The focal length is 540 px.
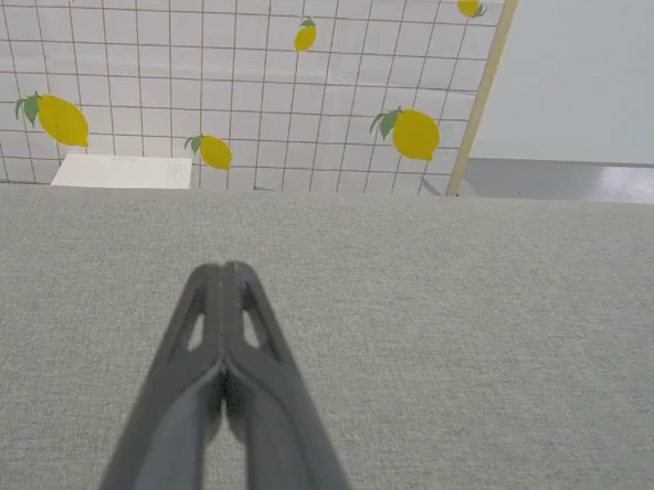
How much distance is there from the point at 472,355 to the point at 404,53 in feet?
2.175

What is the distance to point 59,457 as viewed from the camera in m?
0.202

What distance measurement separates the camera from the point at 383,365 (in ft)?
0.899

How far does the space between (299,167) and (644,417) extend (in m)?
0.720

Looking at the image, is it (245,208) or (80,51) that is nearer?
(245,208)

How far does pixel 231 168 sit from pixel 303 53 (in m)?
0.219

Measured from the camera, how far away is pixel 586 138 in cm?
121.1

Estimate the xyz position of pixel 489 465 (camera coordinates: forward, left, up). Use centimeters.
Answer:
(23.7, -6.4, -8.8)

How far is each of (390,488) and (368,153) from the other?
2.519 feet

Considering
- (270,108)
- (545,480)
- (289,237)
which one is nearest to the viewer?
(545,480)

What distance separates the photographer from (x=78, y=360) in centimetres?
24.4

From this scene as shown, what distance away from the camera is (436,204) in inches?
16.98

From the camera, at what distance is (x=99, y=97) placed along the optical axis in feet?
2.647

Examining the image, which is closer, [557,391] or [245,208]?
[557,391]

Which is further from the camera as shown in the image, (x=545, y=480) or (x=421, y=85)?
(x=421, y=85)

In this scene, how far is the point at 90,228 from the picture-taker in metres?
0.340

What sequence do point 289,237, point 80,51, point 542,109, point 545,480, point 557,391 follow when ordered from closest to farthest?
point 545,480 → point 557,391 → point 289,237 → point 80,51 → point 542,109

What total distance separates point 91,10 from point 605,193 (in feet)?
3.568

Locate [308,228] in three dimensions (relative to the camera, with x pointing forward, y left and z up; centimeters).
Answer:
(37.4, 1.3, 1.1)

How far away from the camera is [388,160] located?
37.71 inches

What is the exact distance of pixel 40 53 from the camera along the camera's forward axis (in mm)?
751

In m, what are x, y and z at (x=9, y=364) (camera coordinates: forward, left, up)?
(0.234, 0.150, -0.058)

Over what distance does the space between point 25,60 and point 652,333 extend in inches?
32.38
